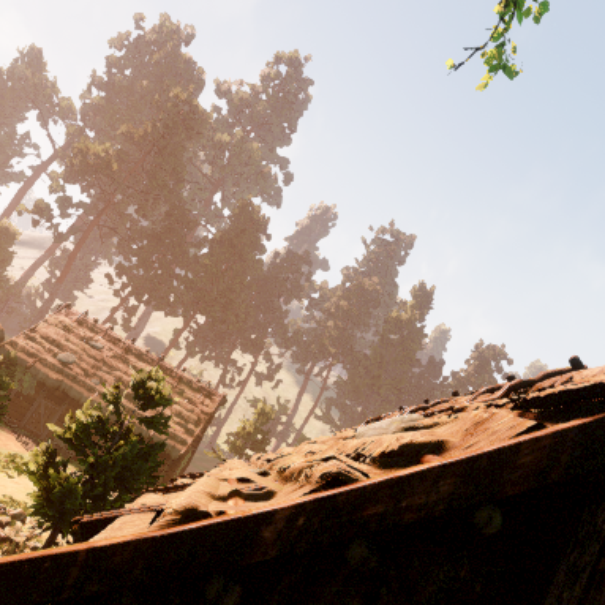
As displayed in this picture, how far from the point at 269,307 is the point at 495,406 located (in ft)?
207

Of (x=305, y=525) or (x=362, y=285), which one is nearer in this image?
(x=305, y=525)

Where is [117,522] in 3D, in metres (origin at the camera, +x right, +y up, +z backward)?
(-1.75, -2.08, -4.48)

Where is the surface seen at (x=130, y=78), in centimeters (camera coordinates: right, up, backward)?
(-2592, 3276, -8077)

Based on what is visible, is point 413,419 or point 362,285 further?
point 362,285

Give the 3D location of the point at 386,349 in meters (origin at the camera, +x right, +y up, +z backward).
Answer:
(11.28, -6.82, -68.69)

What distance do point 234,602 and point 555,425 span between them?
2.66m

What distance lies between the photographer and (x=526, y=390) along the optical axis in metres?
7.09

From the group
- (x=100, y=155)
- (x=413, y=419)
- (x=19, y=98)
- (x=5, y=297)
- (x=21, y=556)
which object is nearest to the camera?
(x=21, y=556)

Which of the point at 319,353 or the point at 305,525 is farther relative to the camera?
the point at 319,353

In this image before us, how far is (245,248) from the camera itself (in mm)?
59838

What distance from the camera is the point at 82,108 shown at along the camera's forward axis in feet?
252

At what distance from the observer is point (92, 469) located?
35.3 feet

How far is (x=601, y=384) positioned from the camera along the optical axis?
152 inches

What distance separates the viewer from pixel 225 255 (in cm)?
6076

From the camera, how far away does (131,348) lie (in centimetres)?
3374

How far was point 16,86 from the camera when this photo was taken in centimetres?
8335

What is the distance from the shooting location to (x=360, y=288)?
7264 cm

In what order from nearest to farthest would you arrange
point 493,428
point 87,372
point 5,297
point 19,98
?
point 493,428
point 87,372
point 5,297
point 19,98

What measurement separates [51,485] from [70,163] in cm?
5421

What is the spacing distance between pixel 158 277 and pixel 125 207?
10223 mm

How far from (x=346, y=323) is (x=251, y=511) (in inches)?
2846

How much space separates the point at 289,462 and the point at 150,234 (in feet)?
186
